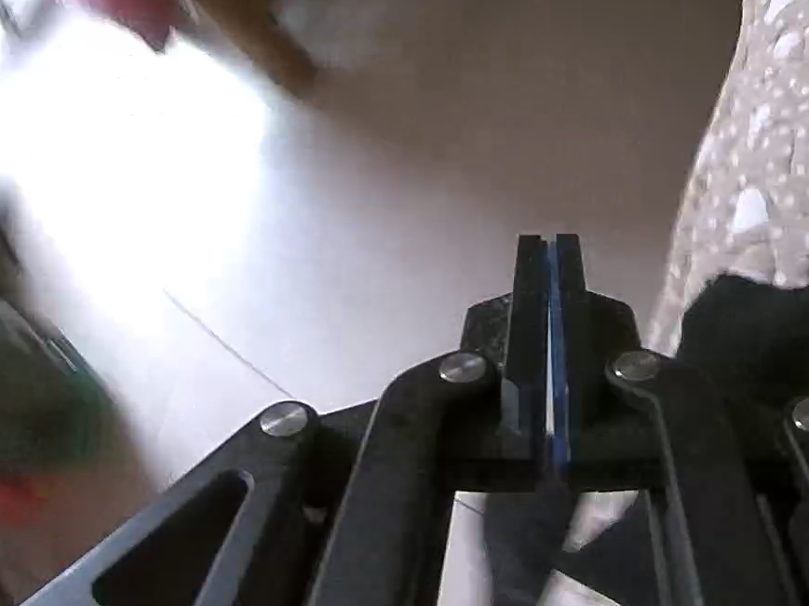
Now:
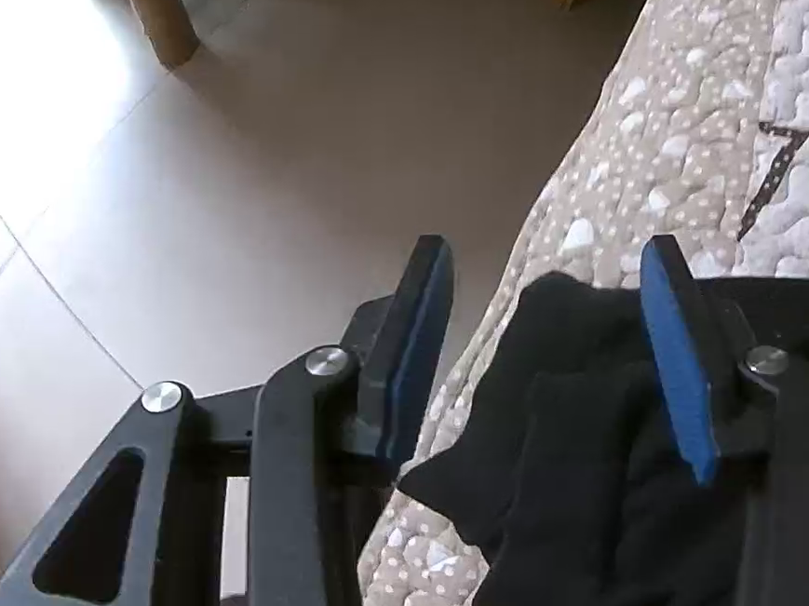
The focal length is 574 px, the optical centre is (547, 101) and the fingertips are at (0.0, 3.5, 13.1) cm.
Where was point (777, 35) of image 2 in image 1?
out of view
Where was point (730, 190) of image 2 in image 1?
out of view
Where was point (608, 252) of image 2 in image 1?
[788, 232]
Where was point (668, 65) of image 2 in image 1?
out of view
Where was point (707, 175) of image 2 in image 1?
out of view
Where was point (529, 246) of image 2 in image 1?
[692, 233]
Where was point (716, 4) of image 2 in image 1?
out of view
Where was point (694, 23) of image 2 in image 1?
out of view
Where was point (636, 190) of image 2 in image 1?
out of view
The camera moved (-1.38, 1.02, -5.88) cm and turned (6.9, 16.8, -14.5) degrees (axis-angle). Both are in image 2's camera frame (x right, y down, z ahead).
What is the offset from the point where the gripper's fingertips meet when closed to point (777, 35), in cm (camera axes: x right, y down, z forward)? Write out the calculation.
Same point in image 1: out of view, so can't triangulate
Estimated depth ≈ 28.3 cm
Right of the camera ≈ 12.1 cm
Down from the camera ≈ -3.4 cm
Offset = (right, down, depth) - fingertips = (12.1, -3.4, 28.3) - (0.0, 3.5, 13.1) = (12.1, -6.9, 15.2) cm
If I closed now, would that point be between the fingertips? no
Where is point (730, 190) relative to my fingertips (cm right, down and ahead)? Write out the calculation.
Same point in image 1: out of view, so can't triangulate
Estimated depth ≈ 23.0 cm
Right of the camera ≈ 7.7 cm
Down from the camera ≈ 3.7 cm
Offset = (right, down, depth) - fingertips = (7.7, 3.7, 23.0) - (0.0, 3.5, 13.1) = (7.7, 0.2, 9.9) cm
If I closed now, would that point be between the fingertips? no
